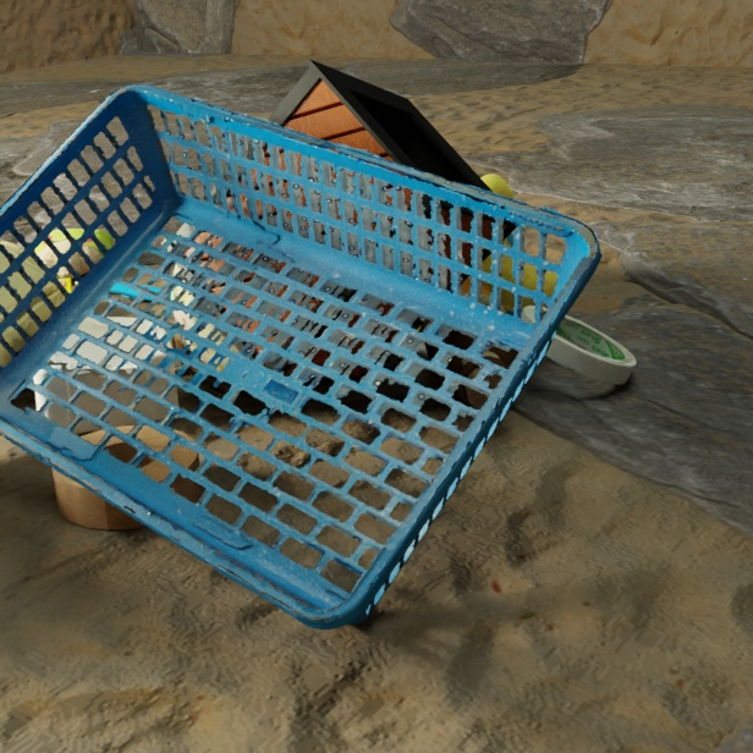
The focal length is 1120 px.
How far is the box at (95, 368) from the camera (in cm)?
84.6
